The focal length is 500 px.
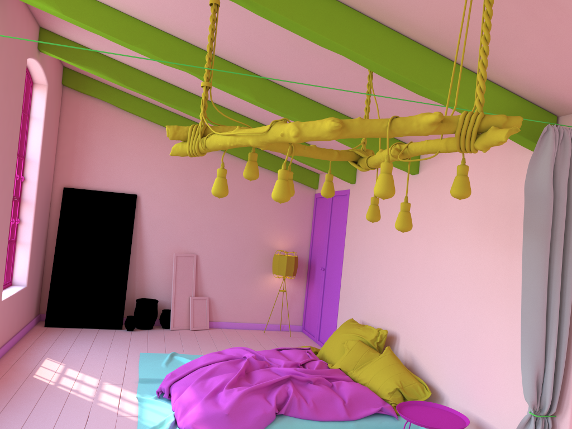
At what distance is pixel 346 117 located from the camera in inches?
214

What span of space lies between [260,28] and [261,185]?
16.3 ft

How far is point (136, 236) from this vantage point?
27.6 feet

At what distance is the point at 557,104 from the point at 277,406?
11.0 feet

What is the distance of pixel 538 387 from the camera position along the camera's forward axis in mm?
3480

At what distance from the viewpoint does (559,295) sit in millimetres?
3406

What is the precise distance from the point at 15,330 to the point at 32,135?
2.71m

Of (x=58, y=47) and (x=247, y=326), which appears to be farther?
(x=247, y=326)

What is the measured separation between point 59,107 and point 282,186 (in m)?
6.73

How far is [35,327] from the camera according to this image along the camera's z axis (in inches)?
299

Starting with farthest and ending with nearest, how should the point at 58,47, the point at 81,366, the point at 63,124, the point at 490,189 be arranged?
1. the point at 63,124
2. the point at 58,47
3. the point at 81,366
4. the point at 490,189

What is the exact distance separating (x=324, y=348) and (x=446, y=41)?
4104 mm

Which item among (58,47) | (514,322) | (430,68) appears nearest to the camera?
(430,68)

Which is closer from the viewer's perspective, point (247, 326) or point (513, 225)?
point (513, 225)

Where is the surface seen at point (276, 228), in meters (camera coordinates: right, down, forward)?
(-0.18, 0.16, 9.04)

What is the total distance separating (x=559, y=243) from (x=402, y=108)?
1.91 m

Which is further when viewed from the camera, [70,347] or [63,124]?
[63,124]

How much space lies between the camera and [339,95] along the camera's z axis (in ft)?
16.2

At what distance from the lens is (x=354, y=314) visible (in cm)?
698

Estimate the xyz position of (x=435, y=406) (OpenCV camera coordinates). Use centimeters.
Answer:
(134, 167, 443)

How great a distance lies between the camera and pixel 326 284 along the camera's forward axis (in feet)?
27.1

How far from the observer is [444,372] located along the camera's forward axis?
4823 millimetres

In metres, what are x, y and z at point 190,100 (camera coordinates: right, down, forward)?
(-1.31, -1.64, 6.78)
